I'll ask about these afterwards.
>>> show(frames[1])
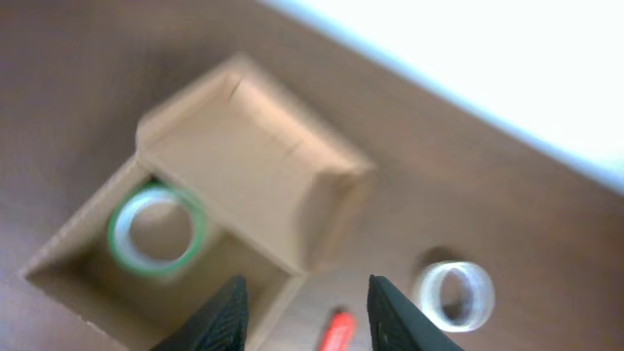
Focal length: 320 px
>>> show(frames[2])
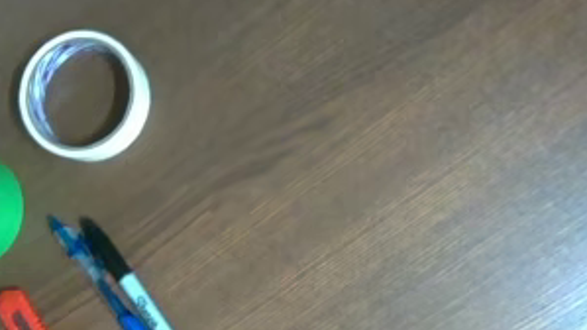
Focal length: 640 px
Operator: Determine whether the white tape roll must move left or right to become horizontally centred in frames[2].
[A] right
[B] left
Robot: [A] right
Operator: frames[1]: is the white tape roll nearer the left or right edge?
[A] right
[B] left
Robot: [A] right
